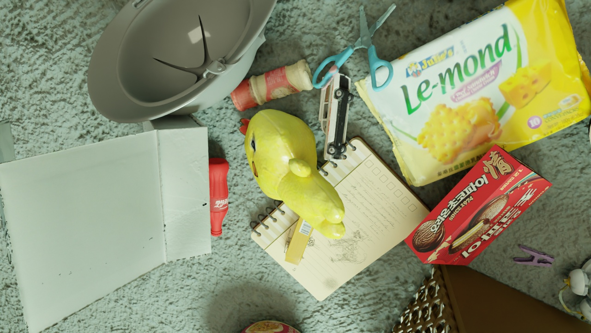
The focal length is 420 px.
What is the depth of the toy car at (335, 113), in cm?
55.1
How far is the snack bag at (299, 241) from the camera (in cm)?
60.5
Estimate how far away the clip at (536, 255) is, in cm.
58.5
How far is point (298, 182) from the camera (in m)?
0.489
